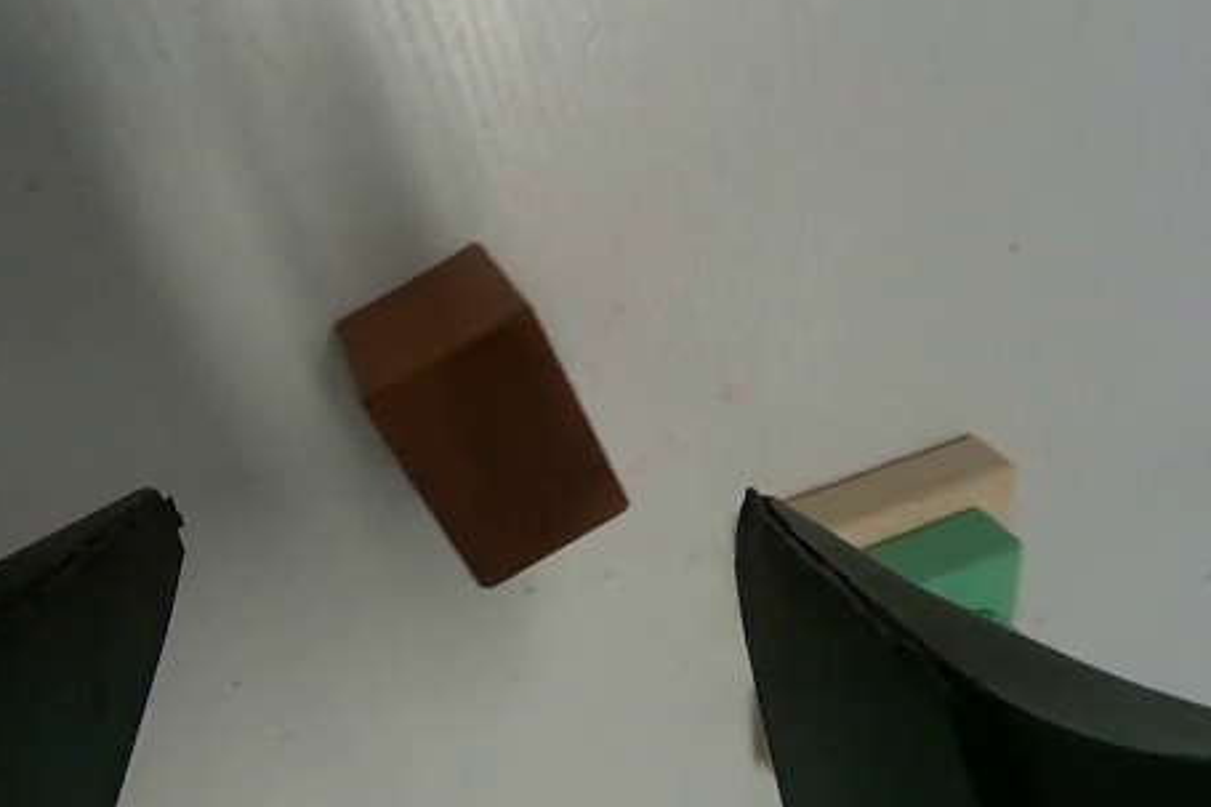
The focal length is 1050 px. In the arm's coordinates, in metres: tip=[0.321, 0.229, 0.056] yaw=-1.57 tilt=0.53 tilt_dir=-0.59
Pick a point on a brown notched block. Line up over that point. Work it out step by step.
Brown notched block: pixel (472, 403)
Where the gripper would land: (429, 467)
Offset right in the image ≈ 0.007 m
Offset up in the image ≈ 0.010 m
Image right, in the arm's axes = (cos(yaw), sin(yaw)) = (cos(-1.57), sin(-1.57)) = (0.001, -1.000)
Image up, in the arm's axes = (-sin(yaw), cos(yaw)) = (1.000, 0.001)
Move = offset right × image right + offset up × image up = 0.007 × (0.001, -1.000) + 0.010 × (1.000, 0.001) = (0.010, -0.007) m
Target = tip + move = (0.321, 0.229) + (0.010, -0.007) = (0.331, 0.222) m
Distance to move = √(0.010² + (-0.007)²) = 0.012 m
Lined up to begin with (within 0.02 m)? 0.012 < 0.02, so yes
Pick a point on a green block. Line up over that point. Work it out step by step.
Green block: pixel (962, 557)
Where the gripper would land: (429, 467)
Offset right in the image ≈ 0.114 m
Offset up in the image ≈ -0.043 m
Image right, in the arm's axes = (cos(yaw), sin(yaw)) = (cos(-1.57), sin(-1.57)) = (0.001, -1.000)
Image up, in the arm's axes = (-sin(yaw), cos(yaw)) = (1.000, 0.001)
Move = offset right × image right + offset up × image up = 0.114 × (0.001, -1.000) + (-0.043) × (1.000, 0.001) = (-0.043, -0.114) m
Target = tip + move = (0.321, 0.229) + (-0.043, -0.114) = (0.278, 0.115) m
Distance to move = √((-0.043)² + (-0.114)²) = 0.122 m
Lined up to begin with (within 0.02 m)? 0.122 ≥ 0.02, so no
